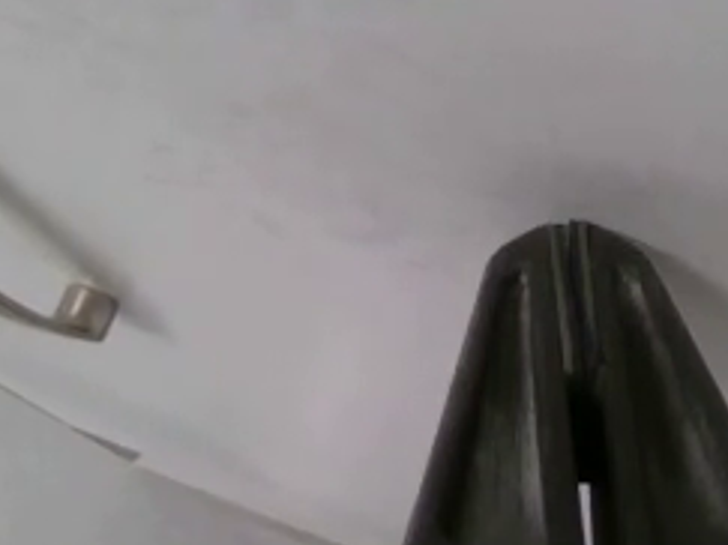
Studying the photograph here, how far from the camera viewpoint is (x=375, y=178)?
144 millimetres

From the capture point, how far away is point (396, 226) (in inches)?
6.13

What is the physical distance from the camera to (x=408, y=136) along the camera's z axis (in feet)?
0.422

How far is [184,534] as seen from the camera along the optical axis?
0.957 meters
